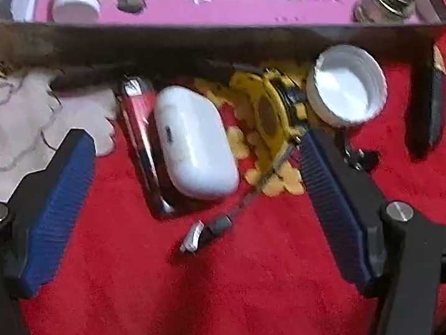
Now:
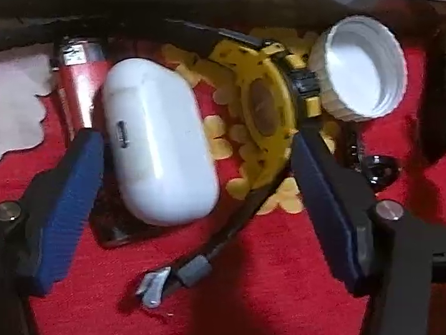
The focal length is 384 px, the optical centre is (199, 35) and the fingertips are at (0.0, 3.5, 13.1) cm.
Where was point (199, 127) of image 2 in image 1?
[224, 134]
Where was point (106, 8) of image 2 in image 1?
[153, 55]
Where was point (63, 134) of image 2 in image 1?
[127, 143]
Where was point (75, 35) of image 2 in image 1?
[131, 75]
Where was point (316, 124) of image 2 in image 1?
[306, 124]
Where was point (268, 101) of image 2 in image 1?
[270, 111]
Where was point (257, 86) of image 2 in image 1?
[262, 101]
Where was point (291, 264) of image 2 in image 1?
[295, 231]
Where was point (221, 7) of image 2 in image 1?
[236, 48]
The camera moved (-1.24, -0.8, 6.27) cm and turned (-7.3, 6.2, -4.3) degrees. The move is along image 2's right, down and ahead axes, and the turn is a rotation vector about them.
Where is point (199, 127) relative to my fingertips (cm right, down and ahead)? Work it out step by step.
Match in image 1: (224, 134)
Lens distortion: small
Corrected for the turn = (224, 134) rotated by (7.3, -6.2, 4.3) degrees = (177, 83)
Shift in y = 83 - 127 = -44 px
Pixels from centre = 83 - 35 = 48 px
Depth = (focal length × move down - pixels from centre × move ahead) / shift = (384 × (-0.8) - 48 × 6.27) / (-44) = (-307.2 - 300.96) / (-44) = -608.16 / (-44) = 13.8 cm
Right of the camera = (x - centre x) × depth / focal length = (199 - 199) × 13.8 / 384 = 0.0 cm
Down from the camera = (y - centre y) × depth / focal length = (127 - 35) × 13.8 / 384 = 3.3 cm
From the fingertips = (right, down, depth) - fingertips = (0.0, 3.3, 13.8) - (0.0, 3.5, 13.1) = (0.0, -0.2, 0.7) cm
Between the fingers? maybe
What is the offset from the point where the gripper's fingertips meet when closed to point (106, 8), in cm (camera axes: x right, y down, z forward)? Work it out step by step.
Match in image 1: (153, 55)
Lens distortion: small
Corrected for the turn = (153, 55) rotated by (7.3, -6.2, 4.3) degrees = (110, 1)
Shift in y = 1 - 8 = -7 px, too small to triangulate
Estimated depth ≈ 14.3 cm
Right of the camera = (x - centre x) × depth / focal length = (106 - 199) × 14.3 / 384 = -3.5 cm
Down from the camera = (y - centre y) × depth / focal length = (8 - 35) × 14.3 / 384 = -1.0 cm
From the fingertips = (right, down, depth) - fingertips = (-3.5, -1.0, 14.3) - (0.0, 3.5, 13.1) = (-3.5, -4.5, 1.2) cm
Between the fingers? no
